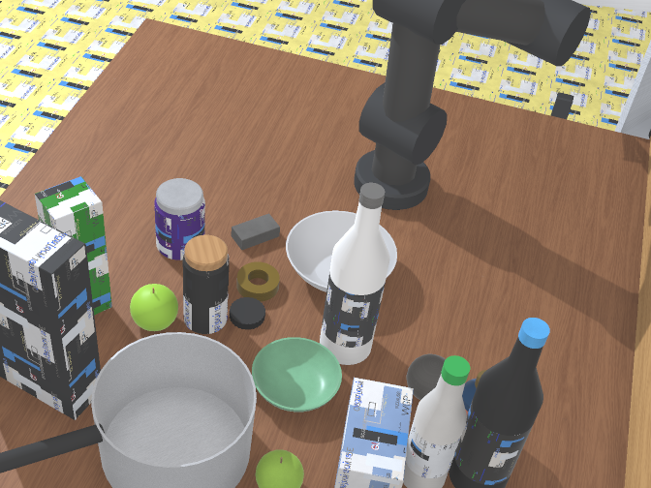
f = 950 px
> Given the bottle at pixel (x=437, y=428) and the bowl at pixel (x=296, y=374), return the one closer to the camera.
A. the bowl
B. the bottle
B.
> how far away is pixel (x=104, y=368) from the camera in this shot
A. 0.6 m
B. 0.3 m
C. 0.1 m
D. 1.2 m
D.
> So how far is the bowl at pixel (x=296, y=374) from the bottle at pixel (x=437, y=428)? Round it.
0.3 m
> Tell me the distance from the viewpoint to pixel (x=26, y=450).
A. 1.8 m
B. 1.1 m
B.
> Guess how far pixel (x=280, y=354) is from the lens.
A. 0.2 m
B. 0.7 m
C. 0.4 m
D. 1.3 m
D.
